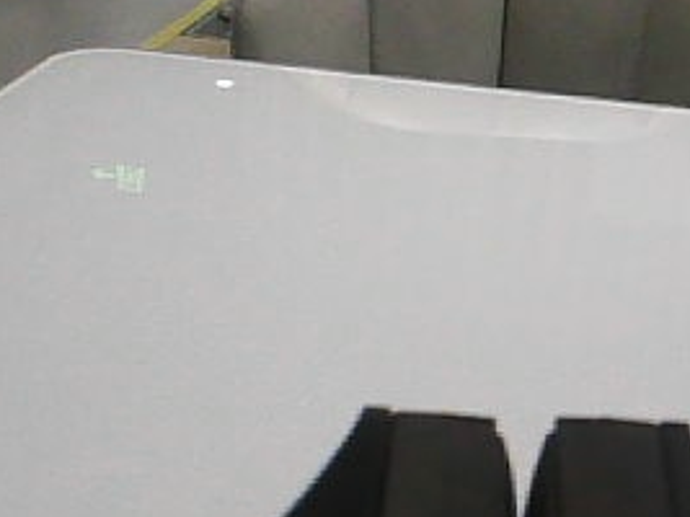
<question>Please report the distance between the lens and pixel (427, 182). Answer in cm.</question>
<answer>approx. 73.9 centimeters</answer>
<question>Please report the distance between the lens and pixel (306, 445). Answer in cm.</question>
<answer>approx. 47.9 centimeters</answer>
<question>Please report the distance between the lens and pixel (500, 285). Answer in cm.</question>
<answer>approx. 61.3 centimeters</answer>
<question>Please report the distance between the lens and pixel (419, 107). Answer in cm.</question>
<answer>approx. 86.7 centimeters</answer>
